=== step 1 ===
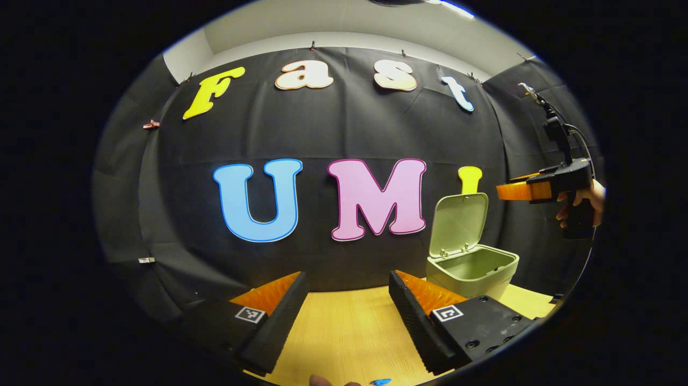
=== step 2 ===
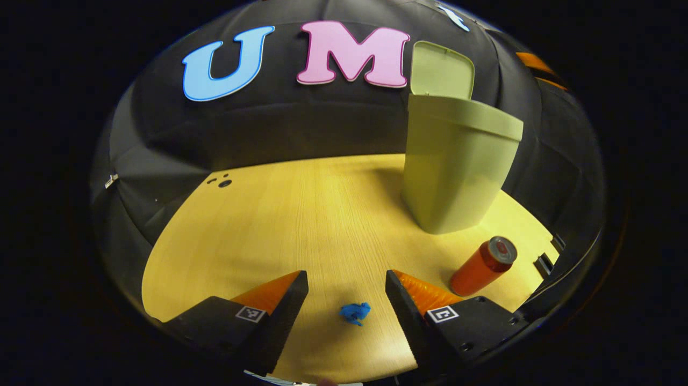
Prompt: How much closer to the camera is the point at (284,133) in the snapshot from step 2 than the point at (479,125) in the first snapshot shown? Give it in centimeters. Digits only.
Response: 11.0

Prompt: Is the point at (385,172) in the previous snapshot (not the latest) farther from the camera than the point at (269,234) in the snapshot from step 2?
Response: Yes

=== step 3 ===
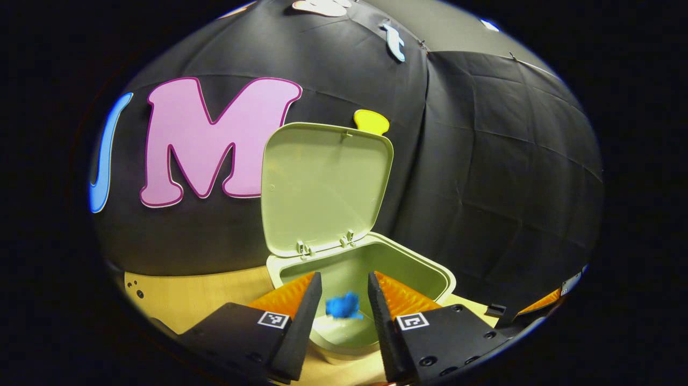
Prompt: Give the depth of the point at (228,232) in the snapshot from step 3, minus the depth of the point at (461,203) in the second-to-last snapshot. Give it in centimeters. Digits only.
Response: 7.3

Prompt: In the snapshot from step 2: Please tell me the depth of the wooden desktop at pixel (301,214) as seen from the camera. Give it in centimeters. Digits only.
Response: 37.5

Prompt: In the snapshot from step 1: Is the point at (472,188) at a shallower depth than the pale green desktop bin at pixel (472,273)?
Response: No

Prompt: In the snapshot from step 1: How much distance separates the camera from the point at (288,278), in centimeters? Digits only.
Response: 12.6

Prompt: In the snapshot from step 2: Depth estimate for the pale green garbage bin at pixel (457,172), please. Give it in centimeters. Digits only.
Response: 22.3

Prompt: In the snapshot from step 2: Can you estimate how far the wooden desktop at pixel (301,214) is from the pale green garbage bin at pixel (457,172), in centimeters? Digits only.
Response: 32.4

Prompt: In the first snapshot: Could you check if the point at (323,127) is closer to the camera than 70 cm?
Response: Yes

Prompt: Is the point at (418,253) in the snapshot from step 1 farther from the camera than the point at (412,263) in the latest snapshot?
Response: Yes

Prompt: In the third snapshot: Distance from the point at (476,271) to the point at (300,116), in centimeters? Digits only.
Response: 97.2

